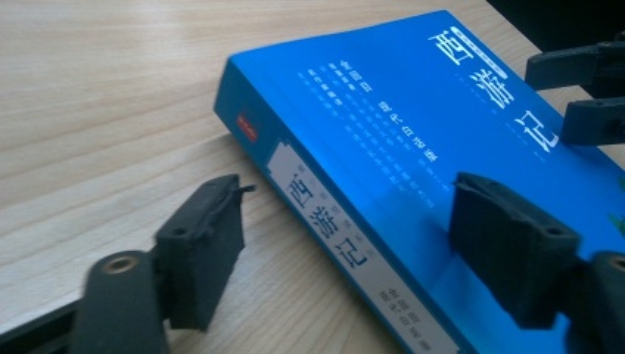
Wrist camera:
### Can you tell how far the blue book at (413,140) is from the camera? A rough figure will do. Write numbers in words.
Five inches

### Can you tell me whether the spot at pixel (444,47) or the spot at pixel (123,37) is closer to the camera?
The spot at pixel (123,37)

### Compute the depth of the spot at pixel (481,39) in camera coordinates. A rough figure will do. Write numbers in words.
Thirteen inches

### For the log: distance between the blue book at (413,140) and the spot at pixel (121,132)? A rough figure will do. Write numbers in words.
Five inches

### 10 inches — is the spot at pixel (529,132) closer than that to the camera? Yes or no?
Yes

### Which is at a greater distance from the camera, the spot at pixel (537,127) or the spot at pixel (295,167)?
The spot at pixel (537,127)

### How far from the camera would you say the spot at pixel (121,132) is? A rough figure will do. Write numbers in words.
Five inches

